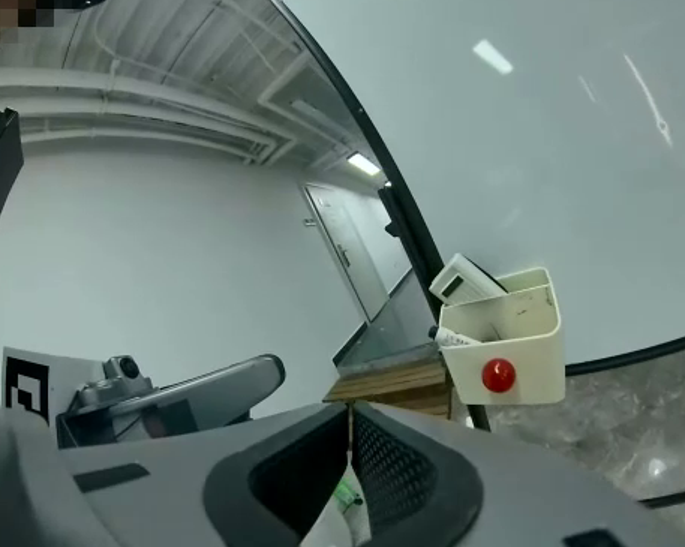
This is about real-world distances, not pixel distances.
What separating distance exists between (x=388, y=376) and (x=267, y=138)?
91.63 inches

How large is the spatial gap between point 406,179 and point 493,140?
0.369ft

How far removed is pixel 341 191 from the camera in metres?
3.57

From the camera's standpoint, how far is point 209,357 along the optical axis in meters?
1.19

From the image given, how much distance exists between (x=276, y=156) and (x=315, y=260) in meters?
1.17

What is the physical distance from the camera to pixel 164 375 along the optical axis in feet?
3.14

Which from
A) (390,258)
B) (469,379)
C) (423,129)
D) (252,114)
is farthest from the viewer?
(390,258)

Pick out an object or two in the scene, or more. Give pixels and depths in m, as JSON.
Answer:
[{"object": "box", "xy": [535, 354], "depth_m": 0.149}, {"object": "marker", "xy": [447, 337], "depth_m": 0.212}]

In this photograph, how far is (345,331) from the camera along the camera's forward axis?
7.566ft

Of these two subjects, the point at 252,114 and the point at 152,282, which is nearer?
the point at 152,282

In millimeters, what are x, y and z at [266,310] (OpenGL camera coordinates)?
(-576, -278, -1654)

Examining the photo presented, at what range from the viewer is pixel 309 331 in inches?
75.44

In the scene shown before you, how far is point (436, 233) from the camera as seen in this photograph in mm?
271

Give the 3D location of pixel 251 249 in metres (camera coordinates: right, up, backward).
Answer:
(-0.732, 0.196, -1.761)

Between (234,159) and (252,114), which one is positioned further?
(234,159)

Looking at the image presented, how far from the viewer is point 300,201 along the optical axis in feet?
8.43

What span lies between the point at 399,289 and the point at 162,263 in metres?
3.32

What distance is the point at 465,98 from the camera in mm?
201
